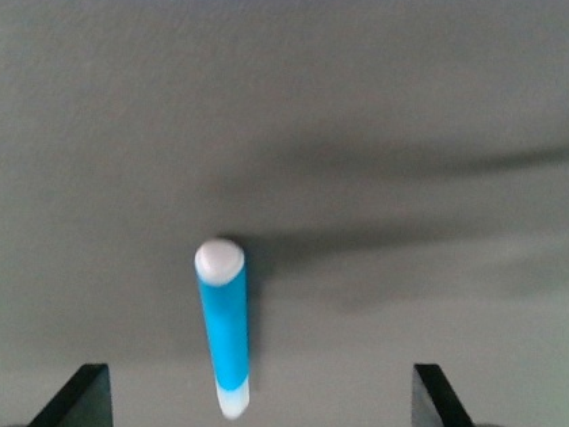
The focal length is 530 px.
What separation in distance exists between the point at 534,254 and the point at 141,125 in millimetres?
117

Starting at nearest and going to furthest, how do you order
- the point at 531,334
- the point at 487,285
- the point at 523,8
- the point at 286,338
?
1. the point at 523,8
2. the point at 487,285
3. the point at 531,334
4. the point at 286,338

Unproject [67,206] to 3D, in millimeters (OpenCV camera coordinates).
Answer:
(-65, -2, 157)

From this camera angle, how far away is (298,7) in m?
0.100

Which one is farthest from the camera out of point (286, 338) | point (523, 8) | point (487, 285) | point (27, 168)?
point (286, 338)

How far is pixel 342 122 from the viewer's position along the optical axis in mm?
122

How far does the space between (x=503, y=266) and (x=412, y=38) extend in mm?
88

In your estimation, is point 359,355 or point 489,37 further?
point 359,355

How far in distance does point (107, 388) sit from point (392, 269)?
93mm

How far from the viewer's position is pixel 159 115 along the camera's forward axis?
0.125 m

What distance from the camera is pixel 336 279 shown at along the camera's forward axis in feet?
0.575

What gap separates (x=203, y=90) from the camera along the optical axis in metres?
0.118

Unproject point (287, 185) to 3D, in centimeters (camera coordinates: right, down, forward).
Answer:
(0.1, -0.8, 14.1)

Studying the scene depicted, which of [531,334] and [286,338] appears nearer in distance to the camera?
[531,334]

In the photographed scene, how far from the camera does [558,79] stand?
0.352ft

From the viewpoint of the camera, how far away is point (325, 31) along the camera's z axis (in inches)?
4.08

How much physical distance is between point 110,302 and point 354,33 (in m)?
0.146

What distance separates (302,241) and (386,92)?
6.0 cm

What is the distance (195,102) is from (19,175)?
63mm

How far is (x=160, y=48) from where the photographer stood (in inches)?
4.35

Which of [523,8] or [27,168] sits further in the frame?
[27,168]

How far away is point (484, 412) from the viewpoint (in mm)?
255

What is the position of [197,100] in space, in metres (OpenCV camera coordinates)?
(-0.020, -0.026, 0.121)
